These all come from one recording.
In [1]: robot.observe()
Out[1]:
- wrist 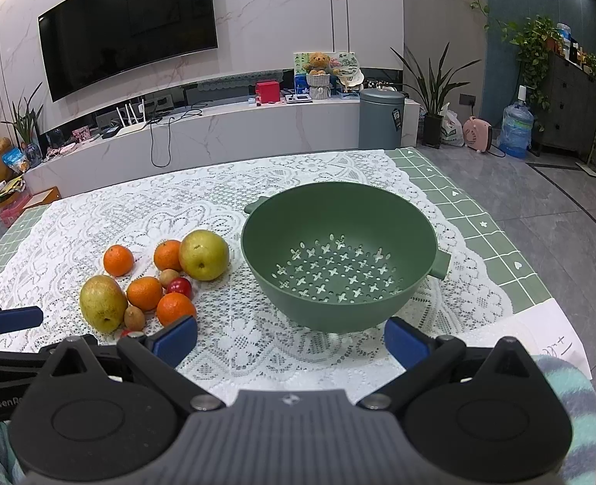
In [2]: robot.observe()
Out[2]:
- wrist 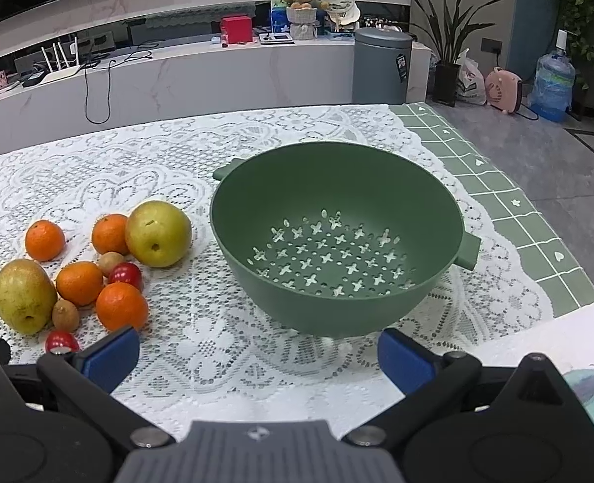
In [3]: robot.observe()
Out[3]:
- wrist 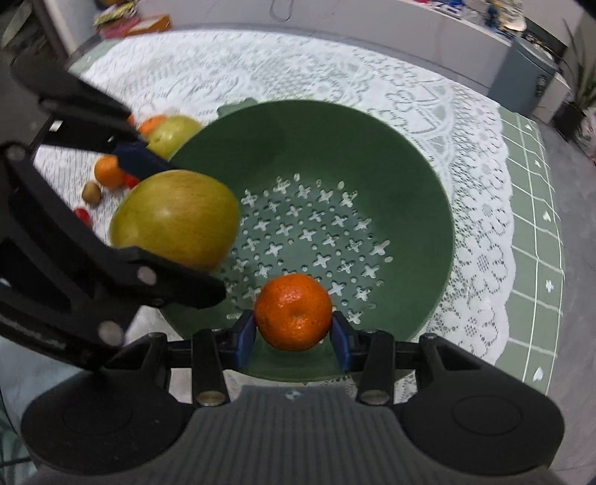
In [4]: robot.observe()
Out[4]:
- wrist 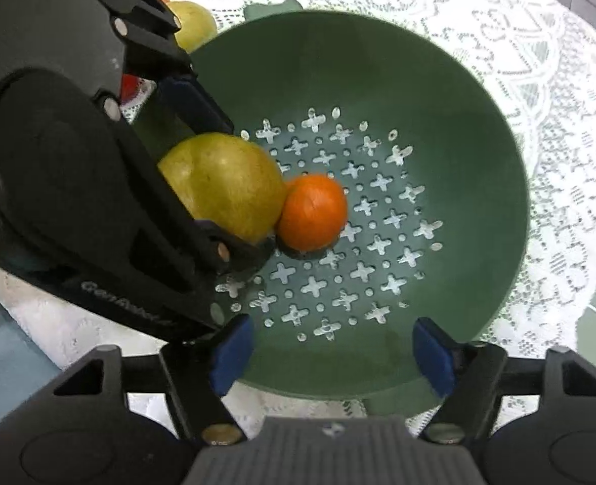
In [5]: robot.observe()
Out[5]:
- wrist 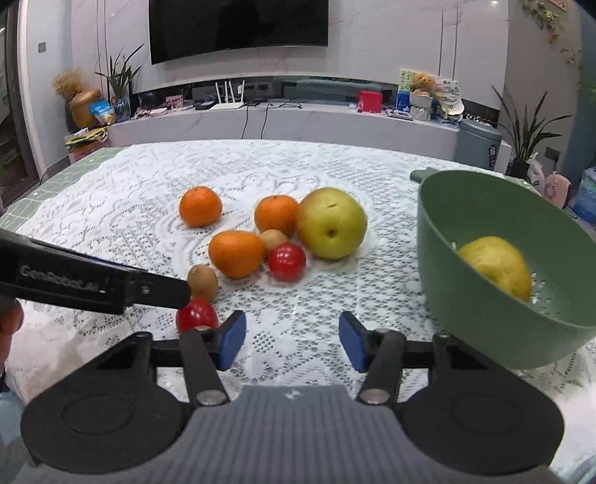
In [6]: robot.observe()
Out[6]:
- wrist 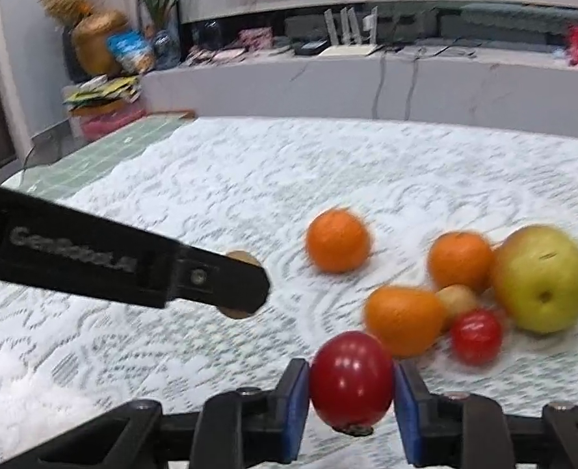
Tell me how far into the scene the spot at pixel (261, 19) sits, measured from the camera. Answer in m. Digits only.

2.08

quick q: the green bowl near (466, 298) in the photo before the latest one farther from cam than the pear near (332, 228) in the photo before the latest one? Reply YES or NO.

NO

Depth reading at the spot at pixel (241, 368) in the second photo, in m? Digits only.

0.26

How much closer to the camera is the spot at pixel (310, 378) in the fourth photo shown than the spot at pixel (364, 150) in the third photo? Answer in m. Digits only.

0.05

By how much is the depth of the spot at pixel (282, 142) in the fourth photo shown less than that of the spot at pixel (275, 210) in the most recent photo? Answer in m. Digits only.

0.19

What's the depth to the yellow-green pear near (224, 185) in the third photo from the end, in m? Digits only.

0.16

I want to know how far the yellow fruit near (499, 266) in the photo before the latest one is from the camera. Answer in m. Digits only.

0.13

